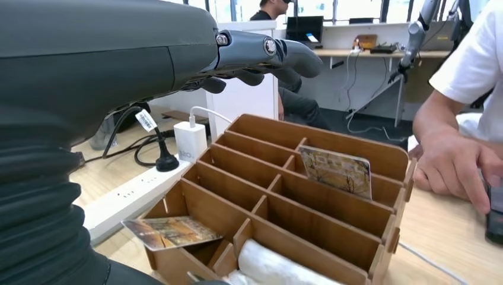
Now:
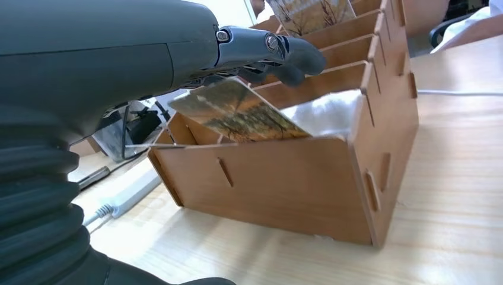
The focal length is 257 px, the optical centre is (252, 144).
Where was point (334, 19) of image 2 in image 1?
[352, 189]
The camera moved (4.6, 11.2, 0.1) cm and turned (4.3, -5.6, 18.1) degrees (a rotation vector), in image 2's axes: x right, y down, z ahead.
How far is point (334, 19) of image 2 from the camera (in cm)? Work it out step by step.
Same point in image 1: (352, 189)
Lens distortion: small
With the camera's turn undone = (352, 189) rotated by (-4.3, 5.6, -18.1) degrees = (396, 172)
Shift in y = 172 - 19 = 153 px
Pixels from centre = 172 - 144 = 28 px
Depth = (focal length * move down - pixels from centre * move ahead) / shift = (257 * 11.2 - 28 * 0.1) / 153 = (2878.4 - 2.8) / 153 = 2875.6 / 153 = 18.8 cm
